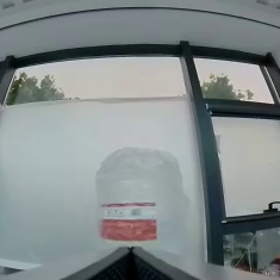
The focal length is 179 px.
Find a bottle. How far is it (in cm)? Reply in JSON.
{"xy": [131, 196], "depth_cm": 46.8}
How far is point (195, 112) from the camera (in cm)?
119.3
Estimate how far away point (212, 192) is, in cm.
100.8
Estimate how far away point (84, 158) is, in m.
1.18
